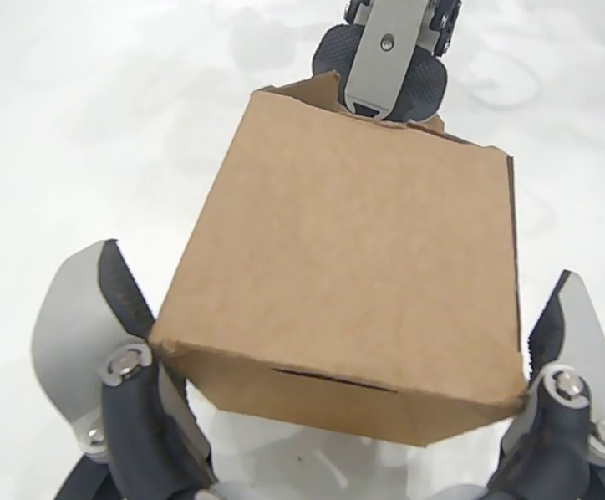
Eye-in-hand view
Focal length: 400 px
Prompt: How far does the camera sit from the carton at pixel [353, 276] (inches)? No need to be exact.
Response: 4 in.

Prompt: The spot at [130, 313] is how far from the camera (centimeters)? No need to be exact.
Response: 9 cm.

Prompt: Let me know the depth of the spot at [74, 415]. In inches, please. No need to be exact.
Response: 3 in.

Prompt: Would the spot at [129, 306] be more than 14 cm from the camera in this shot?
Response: No.

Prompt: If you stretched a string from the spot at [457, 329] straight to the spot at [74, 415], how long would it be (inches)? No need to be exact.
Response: 3 in.

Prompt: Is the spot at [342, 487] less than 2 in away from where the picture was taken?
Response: No.

